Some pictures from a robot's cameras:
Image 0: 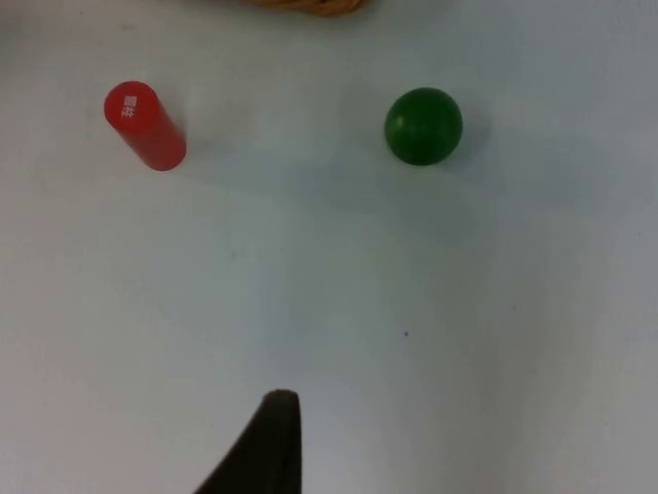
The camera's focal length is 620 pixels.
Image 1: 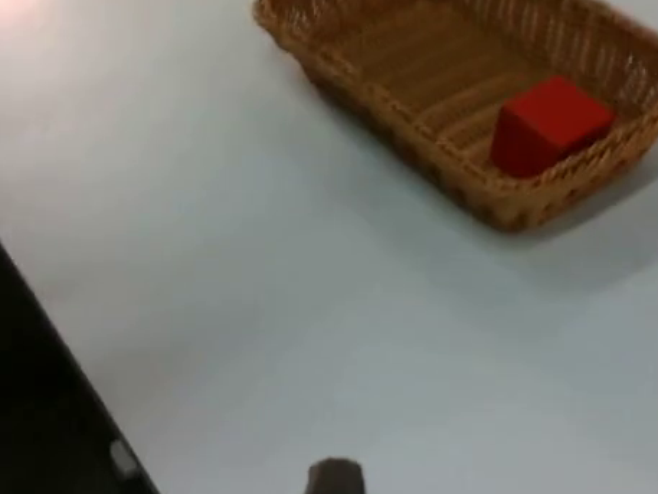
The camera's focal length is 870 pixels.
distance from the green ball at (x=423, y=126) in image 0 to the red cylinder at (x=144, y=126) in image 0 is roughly 6 inches
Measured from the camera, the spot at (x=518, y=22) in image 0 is 16 inches away.
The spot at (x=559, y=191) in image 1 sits 20 inches from the camera.
